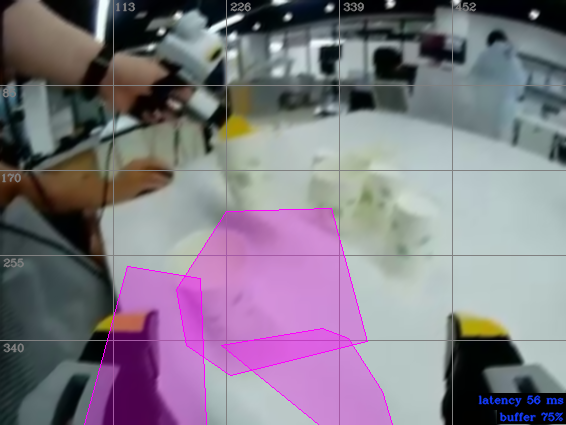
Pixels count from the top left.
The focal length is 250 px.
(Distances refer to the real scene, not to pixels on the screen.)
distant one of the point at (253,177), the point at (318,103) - the point at (318,103)
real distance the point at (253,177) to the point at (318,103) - 5.422 meters
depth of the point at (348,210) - 0.322 meters
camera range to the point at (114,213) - 0.447 meters
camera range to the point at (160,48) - 0.242 meters
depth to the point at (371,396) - 0.152 meters
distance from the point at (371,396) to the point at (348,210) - 0.226 meters
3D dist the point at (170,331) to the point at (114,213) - 0.347 meters
